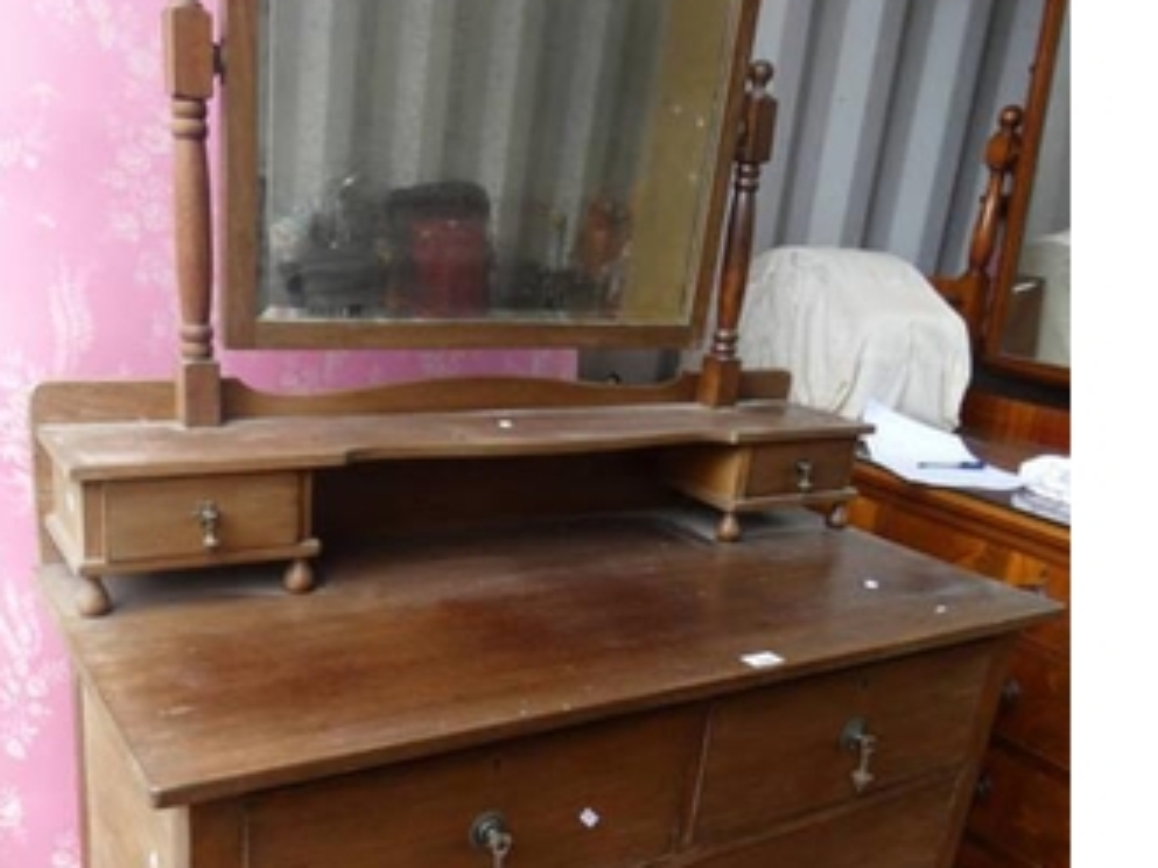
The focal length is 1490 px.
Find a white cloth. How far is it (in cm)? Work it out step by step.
Location: (855, 334)
Edge pixels: (746, 288), (967, 379)
Size in the image = sqrt((967 - 746)**2 + (379 - 288)**2) = 239 px
Physical size ~ 33.7 cm
Depth = focal length * physical size / size in the image = 1490 * 33.7 / 239 = 210.1 cm
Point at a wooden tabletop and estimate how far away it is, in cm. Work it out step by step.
Location: (491, 642)
Edge pixels: (92, 684), (1044, 600)
Size in the image = sqrt((1044 - 92)**2 + (684 - 600)**2) = 956 px
Physical size ~ 88.4 cm
Depth = focal length * physical size / size in the image = 1490 * 88.4 / 956 = 137.8 cm
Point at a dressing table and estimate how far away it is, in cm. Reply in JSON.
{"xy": [1019, 551], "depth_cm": 192.9}
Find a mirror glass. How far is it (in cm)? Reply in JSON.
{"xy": [477, 89], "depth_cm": 148.8}
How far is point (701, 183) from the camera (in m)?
1.66
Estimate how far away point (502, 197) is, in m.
1.53
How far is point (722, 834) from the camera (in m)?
1.47
